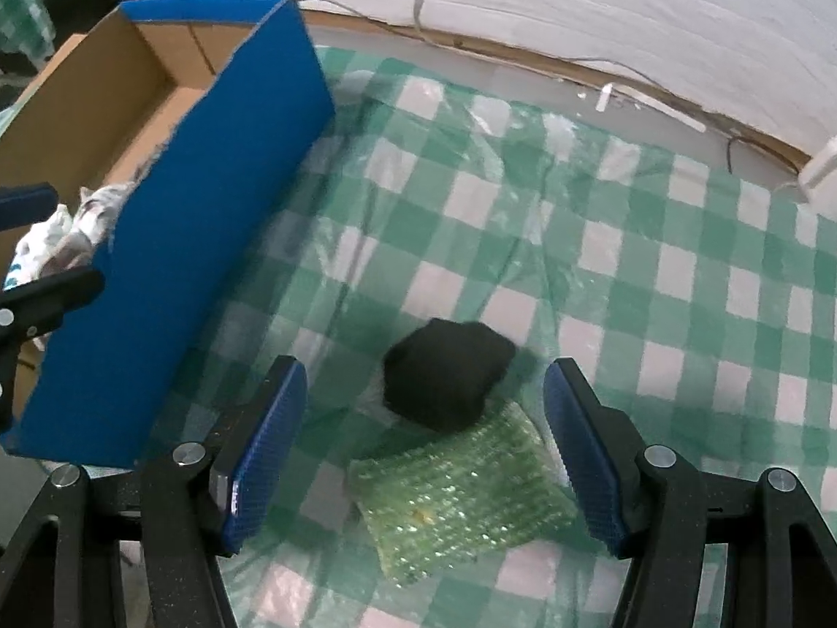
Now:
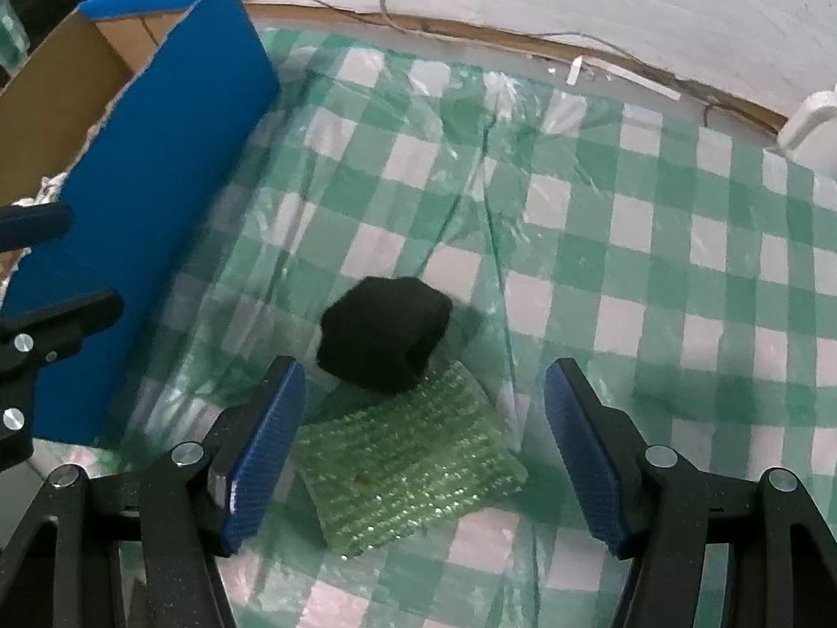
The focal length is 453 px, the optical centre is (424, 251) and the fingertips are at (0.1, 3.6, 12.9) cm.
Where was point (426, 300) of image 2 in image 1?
[488, 343]
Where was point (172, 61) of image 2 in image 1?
[235, 81]
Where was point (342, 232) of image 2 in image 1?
[403, 269]
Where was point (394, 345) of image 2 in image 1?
[453, 385]
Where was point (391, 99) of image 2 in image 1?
[451, 134]
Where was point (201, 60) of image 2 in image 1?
[263, 81]
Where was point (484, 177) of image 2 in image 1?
[542, 221]
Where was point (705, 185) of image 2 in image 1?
[744, 237]
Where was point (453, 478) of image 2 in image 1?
[507, 513]
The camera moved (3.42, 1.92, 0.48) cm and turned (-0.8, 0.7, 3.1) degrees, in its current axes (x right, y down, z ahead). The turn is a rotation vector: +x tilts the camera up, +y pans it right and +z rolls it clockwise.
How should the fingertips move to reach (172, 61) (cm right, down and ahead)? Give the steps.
Match in image 1: (235, 81)
Lens distortion: too large to triangulate
Estimated depth ≈ 21.6 cm
Right of the camera ≈ -14.6 cm
Down from the camera ≈ -11.0 cm
Offset = (right, down, depth) − fingertips = (-14.6, -11.0, 21.6) − (0.1, 3.6, 12.9) = (-14.7, -14.6, 8.7) cm
Would the fingertips close on that exact spot? no
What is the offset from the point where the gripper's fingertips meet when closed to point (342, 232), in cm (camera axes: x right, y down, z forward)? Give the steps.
Match in image 1: (403, 269)
Lens distortion: small
With the camera's turn undone = (403, 269) rotated by (0.8, -0.7, -3.1) degrees = (398, 264)
Parallax in x = 398 − 342 = 56 px
Pixels from centre = 398 − 424 = -26 px
Depth = (focal length × move right − pixels from centre × move ahead) ÷ parallax = (453 × 3.42 − (-26) × 0.48) ÷ 56 = (1549.26 − (-12.48)) ÷ 56 = 1561.74 ÷ 56 = 27.9 cm
Right of the camera = (x − centre x) × depth ÷ focal length = (342 − 424) × 27.9 ÷ 453 = -5.1 cm
Down from the camera = (y − centre y) × depth ÷ focal length = (232 − 251) × 27.9 ÷ 453 = -1.2 cm
Offset = (right, down, depth) − fingertips = (-5.1, -1.2, 27.9) − (0.1, 3.6, 12.9) = (-5.2, -4.8, 15.0) cm
Would the fingertips close on that exact spot? no
